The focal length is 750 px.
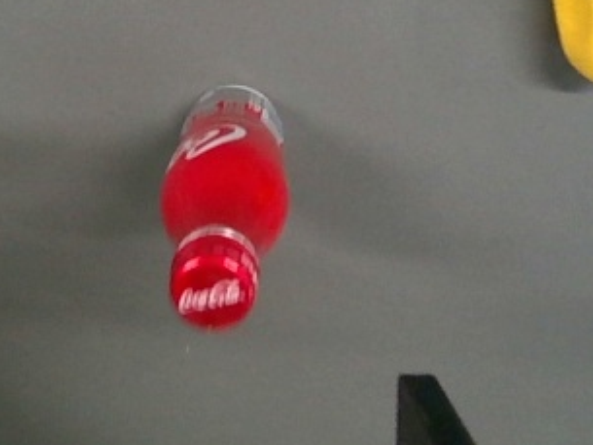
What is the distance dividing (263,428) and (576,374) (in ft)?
0.609

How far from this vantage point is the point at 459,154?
0.412m

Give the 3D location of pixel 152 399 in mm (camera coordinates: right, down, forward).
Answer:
(-87, 105, 458)

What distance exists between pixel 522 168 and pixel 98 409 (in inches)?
11.15

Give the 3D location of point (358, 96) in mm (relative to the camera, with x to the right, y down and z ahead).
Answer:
(32, -67, 396)

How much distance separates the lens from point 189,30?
378 millimetres

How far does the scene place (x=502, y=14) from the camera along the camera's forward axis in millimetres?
385

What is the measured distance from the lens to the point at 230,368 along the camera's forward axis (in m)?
0.453

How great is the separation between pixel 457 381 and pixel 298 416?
96 mm

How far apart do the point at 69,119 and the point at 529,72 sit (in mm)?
245

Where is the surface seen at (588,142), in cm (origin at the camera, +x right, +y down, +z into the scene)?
(15.4, -4.4, 41.4)

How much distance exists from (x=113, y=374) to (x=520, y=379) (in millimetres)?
239

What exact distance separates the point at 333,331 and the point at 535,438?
14.1 cm

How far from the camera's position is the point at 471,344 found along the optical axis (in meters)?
0.455

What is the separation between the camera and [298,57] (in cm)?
38.7

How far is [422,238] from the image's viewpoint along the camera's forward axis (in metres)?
0.429

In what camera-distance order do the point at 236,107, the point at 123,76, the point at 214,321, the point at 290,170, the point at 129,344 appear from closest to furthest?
the point at 214,321 < the point at 236,107 < the point at 123,76 < the point at 290,170 < the point at 129,344

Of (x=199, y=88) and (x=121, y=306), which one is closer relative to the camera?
(x=199, y=88)

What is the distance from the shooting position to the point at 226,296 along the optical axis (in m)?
0.233

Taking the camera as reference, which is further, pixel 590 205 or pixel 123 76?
pixel 590 205

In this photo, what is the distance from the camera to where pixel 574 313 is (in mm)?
452

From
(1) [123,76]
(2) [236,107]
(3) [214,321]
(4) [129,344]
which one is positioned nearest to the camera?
(3) [214,321]
